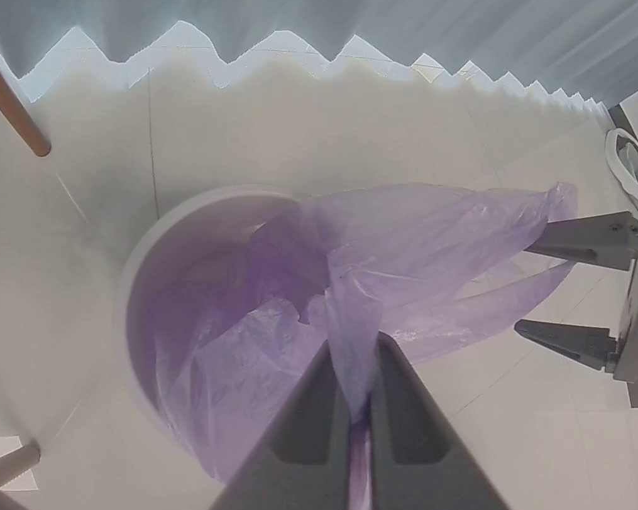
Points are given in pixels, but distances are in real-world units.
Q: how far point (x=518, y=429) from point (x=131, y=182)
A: approximately 87.8 cm
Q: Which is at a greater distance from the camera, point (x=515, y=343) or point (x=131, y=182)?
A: point (x=515, y=343)
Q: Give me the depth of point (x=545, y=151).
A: approximately 88.4 cm
